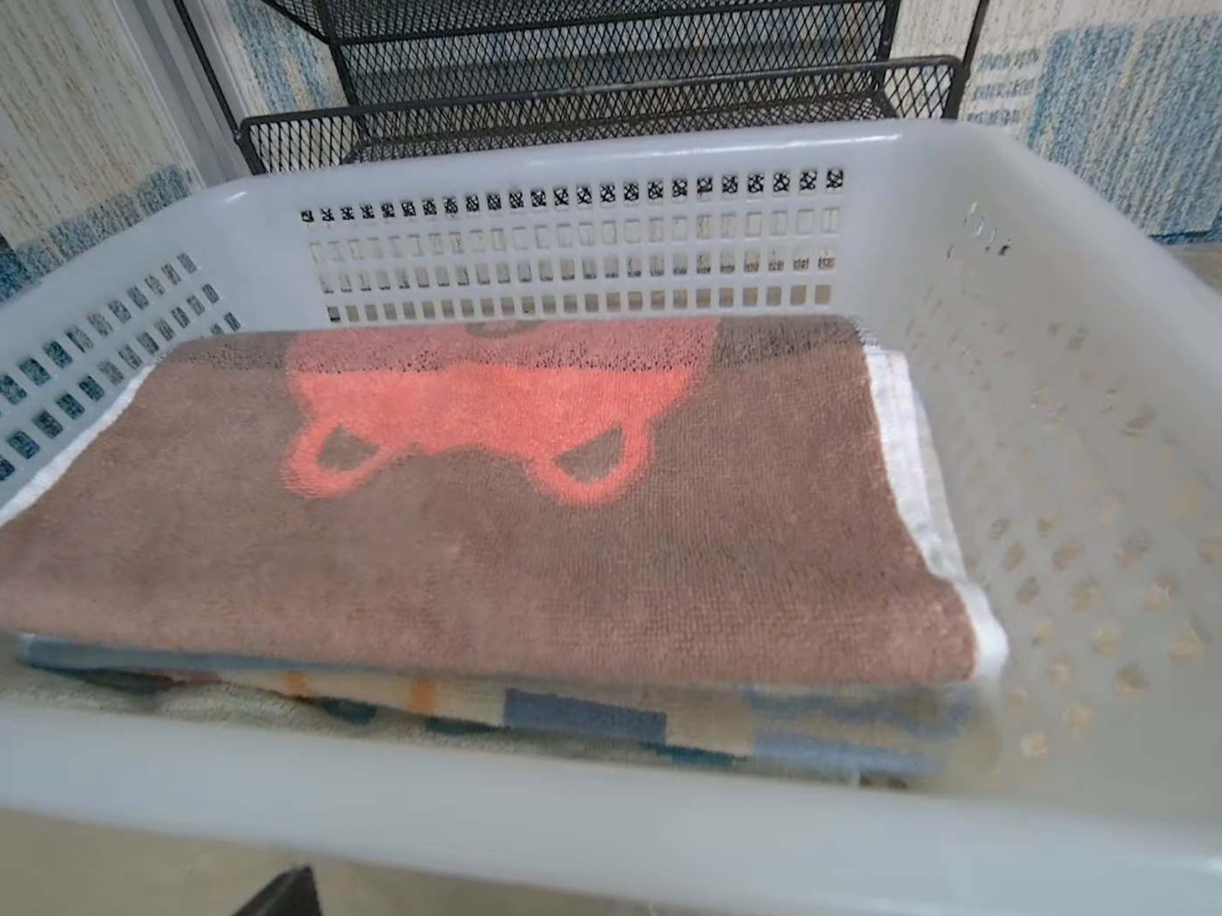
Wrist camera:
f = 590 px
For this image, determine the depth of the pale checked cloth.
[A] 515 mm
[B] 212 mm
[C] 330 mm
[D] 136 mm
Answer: D
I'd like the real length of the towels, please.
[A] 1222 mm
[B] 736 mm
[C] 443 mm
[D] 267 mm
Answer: D
